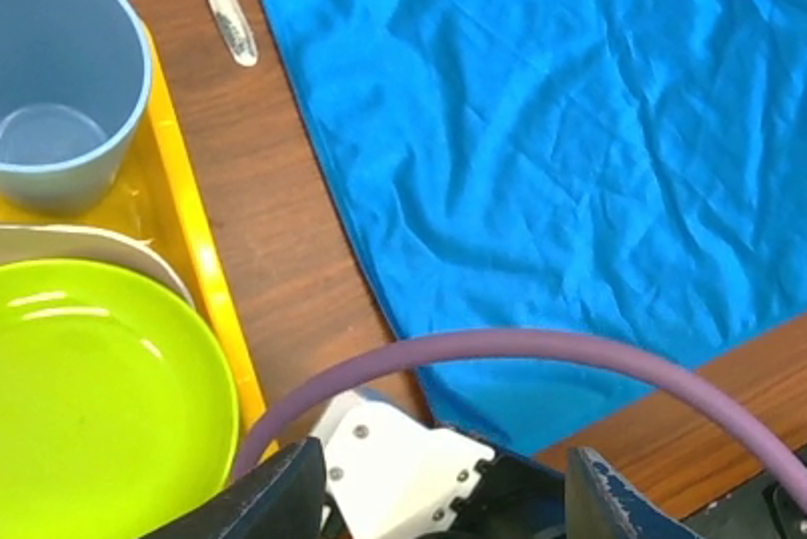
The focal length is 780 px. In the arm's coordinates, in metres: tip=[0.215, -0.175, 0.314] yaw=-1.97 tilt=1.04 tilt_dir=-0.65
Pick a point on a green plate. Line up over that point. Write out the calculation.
Green plate: pixel (39, 415)
Where the gripper would land: (242, 449)
Gap right in the image: about -0.092 m
Gap up in the image: about 0.014 m
Image right, in the arm's axes = (cos(yaw), sin(yaw)) = (cos(-1.97), sin(-1.97)) = (-0.389, -0.921)
Image up, in the arm's axes = (-sin(yaw), cos(yaw)) = (0.921, -0.389)
Move = gap right * image right + gap up * image up = -0.092 * (-0.389, -0.921) + 0.014 * (0.921, -0.389) = (0.049, 0.079) m
Target = tip + move = (0.215, -0.175) + (0.049, 0.079) = (0.264, -0.096) m
Length of the move = sqrt(0.049^2 + 0.079^2) = 0.093 m
Already lined up (within 0.02 m)? 0.093 >= 0.02, so no
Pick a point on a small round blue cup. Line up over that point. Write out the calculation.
Small round blue cup: pixel (13, 53)
Where the gripper would land: (242, 449)
Gap right in the image: about -0.115 m
Gap up in the image: about 0.172 m
Image right, in the arm's axes = (cos(yaw), sin(yaw)) = (cos(-1.97), sin(-1.97)) = (-0.389, -0.921)
Image up, in the arm's axes = (-sin(yaw), cos(yaw)) = (0.921, -0.389)
Move = gap right * image right + gap up * image up = -0.115 * (-0.389, -0.921) + 0.172 * (0.921, -0.389) = (0.203, 0.039) m
Target = tip + move = (0.215, -0.175) + (0.203, 0.039) = (0.418, -0.136) m
Length of the move = sqrt(0.203^2 + 0.039^2) = 0.207 m
Already lined up (within 0.02 m)? 0.207 >= 0.02, so no
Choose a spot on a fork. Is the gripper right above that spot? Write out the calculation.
Fork: pixel (229, 19)
Where the gripper would land: (242, 449)
Gap right in the image: about -0.020 m
Gap up in the image: about 0.243 m
Image right, in the arm's axes = (cos(yaw), sin(yaw)) = (cos(-1.97), sin(-1.97)) = (-0.389, -0.921)
Image up, in the arm's axes = (-sin(yaw), cos(yaw)) = (0.921, -0.389)
Move = gap right * image right + gap up * image up = -0.020 * (-0.389, -0.921) + 0.243 * (0.921, -0.389) = (0.232, -0.076) m
Target = tip + move = (0.215, -0.175) + (0.232, -0.076) = (0.447, -0.251) m
Length of the move = sqrt(0.232^2 + (-0.076)^2) = 0.244 m
Lined up (within 0.02 m)? 0.244 >= 0.02, so no
